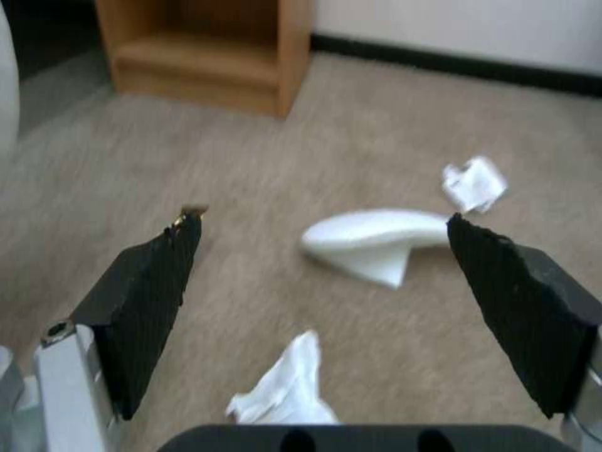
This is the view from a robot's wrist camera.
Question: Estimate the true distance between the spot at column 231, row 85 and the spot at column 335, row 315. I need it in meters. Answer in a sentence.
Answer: The Euclidean distance from the spot at column 231, row 85 to the spot at column 335, row 315 measures 0.462 meters.

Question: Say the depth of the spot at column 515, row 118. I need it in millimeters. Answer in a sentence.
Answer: Looking through the camera, the spot at column 515, row 118 is about 729 millimeters away.

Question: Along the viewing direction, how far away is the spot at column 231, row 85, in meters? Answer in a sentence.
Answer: Looking through the camera, the spot at column 231, row 85 is about 0.650 meters away.

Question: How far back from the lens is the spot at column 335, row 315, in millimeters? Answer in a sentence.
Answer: The distance between the lens and the spot at column 335, row 315 is 362 millimeters.

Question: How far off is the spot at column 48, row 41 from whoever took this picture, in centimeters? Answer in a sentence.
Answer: The spot at column 48, row 41 lies at roughly 86.9 centimeters from the camera.

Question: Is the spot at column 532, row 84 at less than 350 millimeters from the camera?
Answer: No

